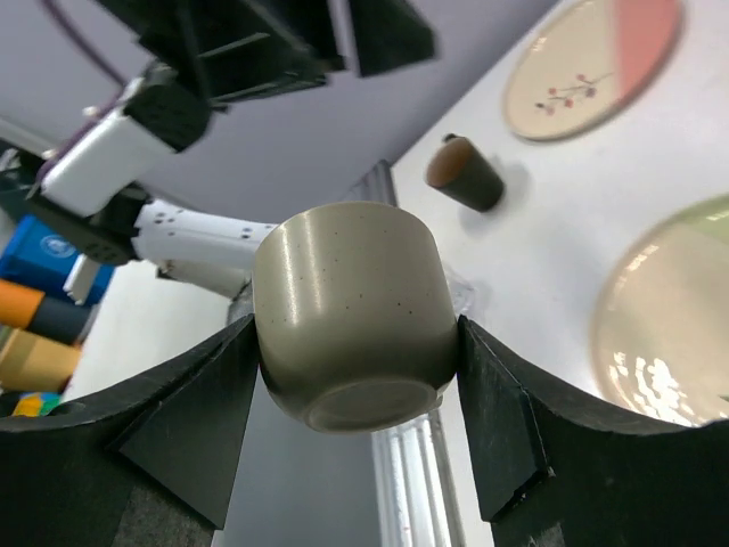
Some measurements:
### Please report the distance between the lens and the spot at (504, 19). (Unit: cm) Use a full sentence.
Looking through the camera, the spot at (504, 19) is about 66.6 cm away.

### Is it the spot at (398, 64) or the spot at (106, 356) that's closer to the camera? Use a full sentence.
Of the two, the spot at (398, 64) and the spot at (106, 356), the one nearest the camera is the spot at (398, 64).

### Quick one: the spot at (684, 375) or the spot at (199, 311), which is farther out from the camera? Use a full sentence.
Of the spot at (199, 311) and the spot at (684, 375), the camera is farther from the spot at (199, 311).

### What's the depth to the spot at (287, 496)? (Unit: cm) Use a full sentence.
The range from the camera to the spot at (287, 496) is 63.1 cm.

